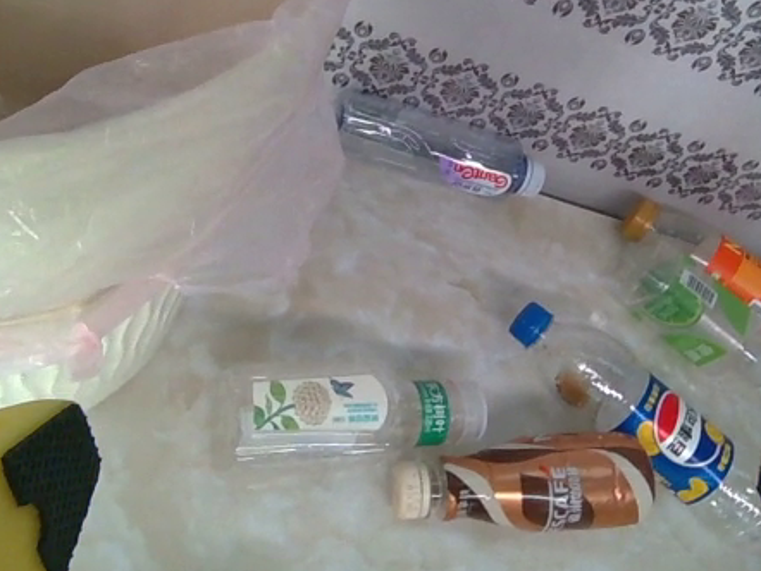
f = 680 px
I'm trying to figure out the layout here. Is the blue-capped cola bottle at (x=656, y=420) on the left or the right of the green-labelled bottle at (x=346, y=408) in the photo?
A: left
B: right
B
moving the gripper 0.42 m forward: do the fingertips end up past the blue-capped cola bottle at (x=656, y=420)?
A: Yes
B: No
A
